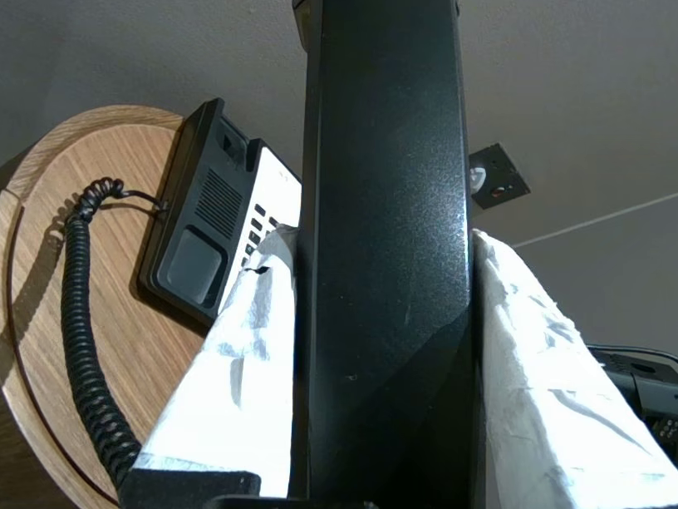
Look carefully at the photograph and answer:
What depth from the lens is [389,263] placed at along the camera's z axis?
0.338 feet

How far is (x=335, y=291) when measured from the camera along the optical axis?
10.1 centimetres

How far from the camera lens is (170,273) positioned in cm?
43.5

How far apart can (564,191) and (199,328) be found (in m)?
0.68

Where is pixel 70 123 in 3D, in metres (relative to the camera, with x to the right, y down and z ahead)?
(-0.217, -0.106, 0.441)

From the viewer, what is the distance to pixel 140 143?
0.49m

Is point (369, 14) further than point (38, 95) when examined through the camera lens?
No

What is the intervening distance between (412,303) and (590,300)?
97.4 centimetres

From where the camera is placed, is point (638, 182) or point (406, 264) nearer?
point (406, 264)

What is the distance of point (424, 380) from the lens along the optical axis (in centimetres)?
9.7

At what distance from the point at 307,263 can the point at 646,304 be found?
963 millimetres

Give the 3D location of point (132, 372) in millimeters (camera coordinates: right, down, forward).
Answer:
(-155, 89, 406)

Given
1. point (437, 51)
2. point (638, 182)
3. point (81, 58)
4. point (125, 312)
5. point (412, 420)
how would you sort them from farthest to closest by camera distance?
point (638, 182) → point (81, 58) → point (125, 312) → point (437, 51) → point (412, 420)

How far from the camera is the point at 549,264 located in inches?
40.91

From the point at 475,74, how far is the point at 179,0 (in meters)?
0.35

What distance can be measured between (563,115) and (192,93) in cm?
48.1

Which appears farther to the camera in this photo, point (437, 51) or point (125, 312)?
point (125, 312)

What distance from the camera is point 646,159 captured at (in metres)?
0.83

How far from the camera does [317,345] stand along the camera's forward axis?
0.10 meters

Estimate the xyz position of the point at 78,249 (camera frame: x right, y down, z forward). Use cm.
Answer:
(-18.4, -0.3, 38.5)

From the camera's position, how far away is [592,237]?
1.00 m

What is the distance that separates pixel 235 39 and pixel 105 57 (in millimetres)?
134

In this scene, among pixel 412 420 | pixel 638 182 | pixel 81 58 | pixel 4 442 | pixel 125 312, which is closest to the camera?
pixel 412 420
